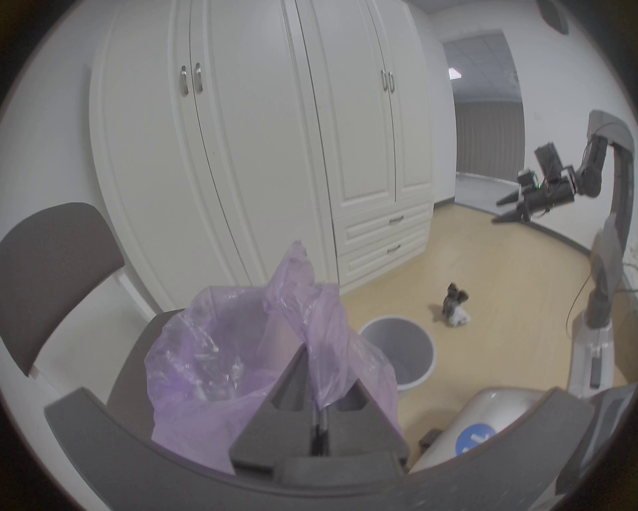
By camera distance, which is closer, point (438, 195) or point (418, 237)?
point (418, 237)

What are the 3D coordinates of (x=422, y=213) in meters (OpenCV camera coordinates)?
(0.665, -0.276, 0.988)

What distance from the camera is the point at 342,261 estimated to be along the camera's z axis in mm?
847

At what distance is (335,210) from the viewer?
2.339ft

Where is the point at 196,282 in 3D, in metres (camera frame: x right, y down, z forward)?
(-0.462, 0.099, 0.565)

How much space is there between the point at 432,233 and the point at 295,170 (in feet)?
4.703

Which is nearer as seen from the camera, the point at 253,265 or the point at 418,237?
the point at 253,265

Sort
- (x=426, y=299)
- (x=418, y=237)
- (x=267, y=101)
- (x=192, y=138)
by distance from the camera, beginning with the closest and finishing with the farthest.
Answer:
(x=192, y=138) → (x=267, y=101) → (x=426, y=299) → (x=418, y=237)

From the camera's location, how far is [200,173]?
441 mm

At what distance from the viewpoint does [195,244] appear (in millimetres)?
517

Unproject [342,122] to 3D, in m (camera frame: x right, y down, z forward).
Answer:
(0.093, -0.523, 0.566)

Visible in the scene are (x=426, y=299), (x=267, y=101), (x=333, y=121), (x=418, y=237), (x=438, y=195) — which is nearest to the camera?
(x=267, y=101)

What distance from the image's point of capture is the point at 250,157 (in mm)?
492

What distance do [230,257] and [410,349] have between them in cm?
71.1

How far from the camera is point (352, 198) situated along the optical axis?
2.389ft

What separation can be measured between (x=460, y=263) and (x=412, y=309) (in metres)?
0.603

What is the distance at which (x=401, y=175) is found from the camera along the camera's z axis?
31.45 inches

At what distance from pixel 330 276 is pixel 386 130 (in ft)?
2.472

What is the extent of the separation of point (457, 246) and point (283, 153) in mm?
1446

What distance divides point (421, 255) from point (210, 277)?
4.316ft

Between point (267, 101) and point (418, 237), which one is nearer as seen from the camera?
point (267, 101)

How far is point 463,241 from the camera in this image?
123.3 centimetres

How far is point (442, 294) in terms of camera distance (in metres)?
0.812
